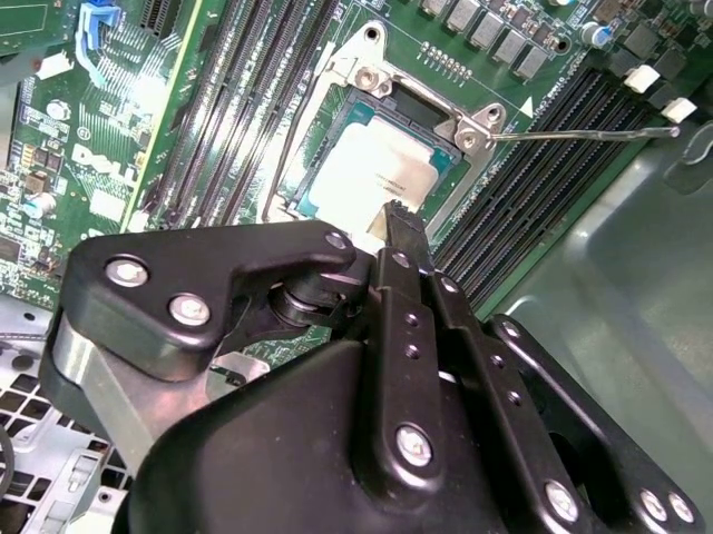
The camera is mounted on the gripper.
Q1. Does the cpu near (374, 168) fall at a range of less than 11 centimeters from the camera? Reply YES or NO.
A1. NO

